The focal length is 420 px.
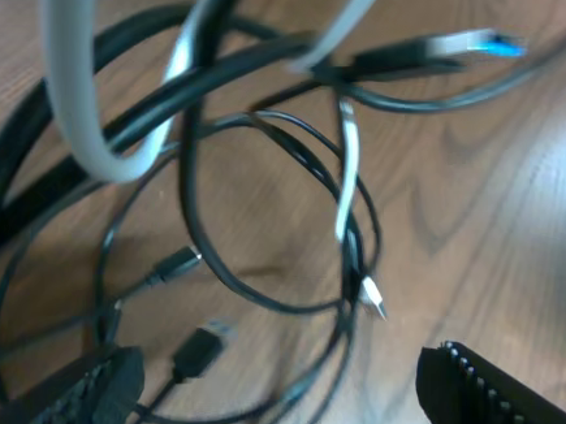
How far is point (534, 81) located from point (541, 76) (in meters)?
0.01

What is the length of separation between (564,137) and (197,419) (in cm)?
41.7

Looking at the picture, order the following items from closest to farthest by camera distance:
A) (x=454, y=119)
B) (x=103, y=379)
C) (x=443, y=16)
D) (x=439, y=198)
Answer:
(x=103, y=379)
(x=439, y=198)
(x=454, y=119)
(x=443, y=16)

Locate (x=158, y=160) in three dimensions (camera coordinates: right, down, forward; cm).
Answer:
(-8.9, -3.7, 30.4)

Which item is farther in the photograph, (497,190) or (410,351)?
(497,190)

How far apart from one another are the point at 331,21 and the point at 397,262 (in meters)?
0.23

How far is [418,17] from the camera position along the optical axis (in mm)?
438

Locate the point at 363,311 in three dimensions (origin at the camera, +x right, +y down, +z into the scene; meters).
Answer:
(0.056, 0.069, 0.291)

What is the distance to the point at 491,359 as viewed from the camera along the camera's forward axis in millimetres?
298

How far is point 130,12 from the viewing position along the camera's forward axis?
356 mm

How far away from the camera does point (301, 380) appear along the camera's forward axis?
0.26m

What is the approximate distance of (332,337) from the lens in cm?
27.9

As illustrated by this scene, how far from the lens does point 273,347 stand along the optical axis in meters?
0.27

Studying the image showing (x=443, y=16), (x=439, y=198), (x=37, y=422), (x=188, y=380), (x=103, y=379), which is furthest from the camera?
(x=443, y=16)

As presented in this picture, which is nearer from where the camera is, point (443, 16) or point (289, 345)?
point (289, 345)

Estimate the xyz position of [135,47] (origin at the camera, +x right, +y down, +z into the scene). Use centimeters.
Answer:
(-11.9, -13.3, 34.2)

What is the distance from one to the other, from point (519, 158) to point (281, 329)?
0.28m

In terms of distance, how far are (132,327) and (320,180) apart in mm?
170

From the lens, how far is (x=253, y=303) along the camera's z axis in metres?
0.28

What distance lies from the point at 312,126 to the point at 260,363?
189mm

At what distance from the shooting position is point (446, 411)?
8.9 centimetres

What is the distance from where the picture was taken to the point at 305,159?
13.09 inches
